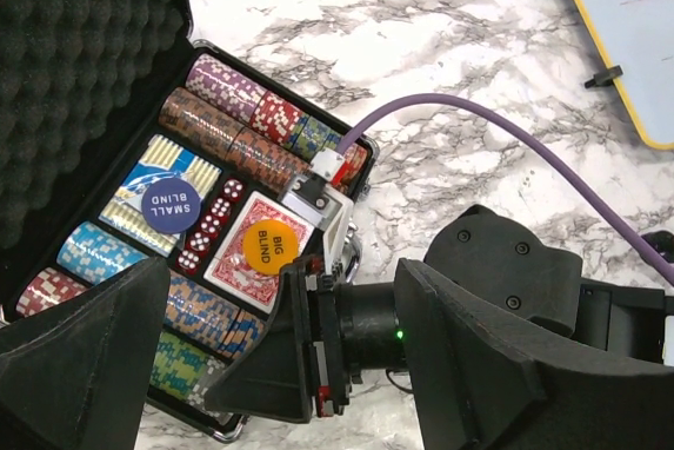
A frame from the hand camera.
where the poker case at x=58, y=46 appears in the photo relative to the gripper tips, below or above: above
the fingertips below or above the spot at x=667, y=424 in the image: above
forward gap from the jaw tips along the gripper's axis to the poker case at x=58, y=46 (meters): 0.193
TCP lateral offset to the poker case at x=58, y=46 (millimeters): 152 left
